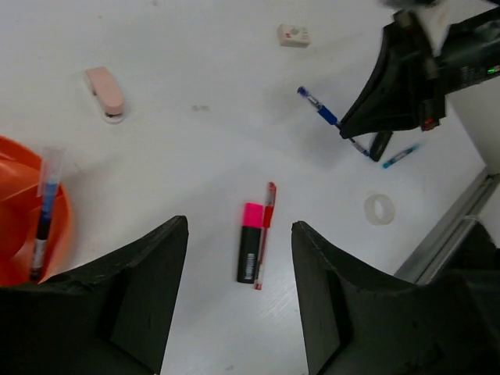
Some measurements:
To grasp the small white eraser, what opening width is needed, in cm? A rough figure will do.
4 centimetres
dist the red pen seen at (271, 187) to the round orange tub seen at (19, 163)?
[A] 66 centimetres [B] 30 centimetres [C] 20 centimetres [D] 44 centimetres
[B]
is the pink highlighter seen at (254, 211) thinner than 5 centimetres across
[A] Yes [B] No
[A]
